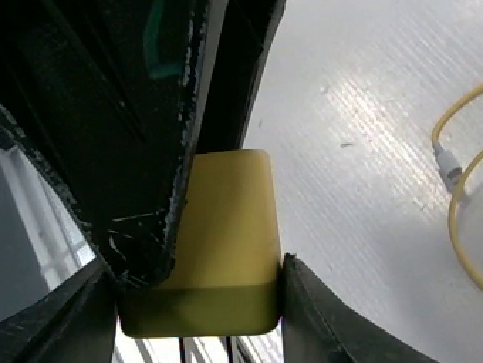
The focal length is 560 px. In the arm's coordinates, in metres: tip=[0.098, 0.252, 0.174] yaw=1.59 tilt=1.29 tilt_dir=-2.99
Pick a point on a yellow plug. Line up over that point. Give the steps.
Yellow plug: at (218, 292)
Where the gripper would land: (198, 270)
Error right in the picture ≈ 0.011 m
Error up in the picture ≈ -0.009 m
Picture right, in the arm's axes = (cos(yaw), sin(yaw)) = (cos(1.59), sin(1.59)) = (-0.019, 1.000)
Picture up, in the arm's axes = (-sin(yaw), cos(yaw)) = (-1.000, -0.019)
Move = error right × picture right + error up × picture up = 0.011 × (-0.019, 1.000) + (-0.009) × (-1.000, -0.019) = (0.009, 0.011) m
Target = tip + move = (0.098, 0.252) + (0.009, 0.011) = (0.107, 0.263) m
Length of the move = √(0.009² + 0.011²) = 0.014 m
Lined up to begin with (within 0.02 m)? 0.014 < 0.02, so yes
